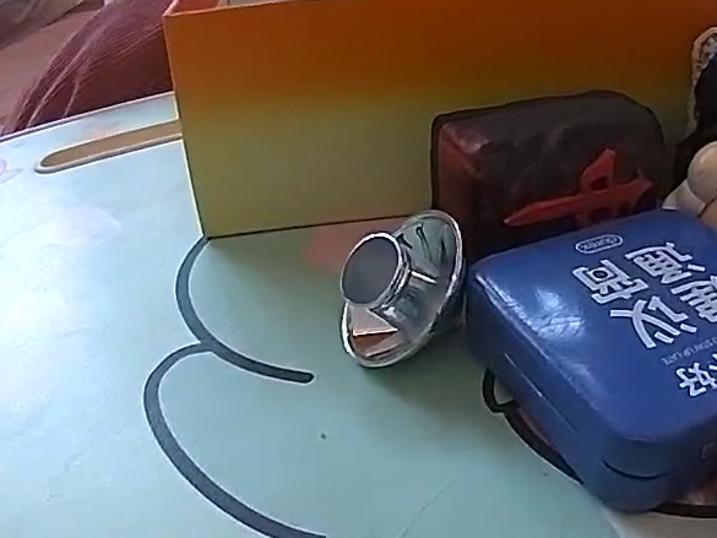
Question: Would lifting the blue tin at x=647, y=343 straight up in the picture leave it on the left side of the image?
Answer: no

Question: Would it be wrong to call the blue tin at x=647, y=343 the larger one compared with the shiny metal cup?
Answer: no

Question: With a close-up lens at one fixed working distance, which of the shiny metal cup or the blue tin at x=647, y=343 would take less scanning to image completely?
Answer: the shiny metal cup

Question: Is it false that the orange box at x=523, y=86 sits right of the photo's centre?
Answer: no

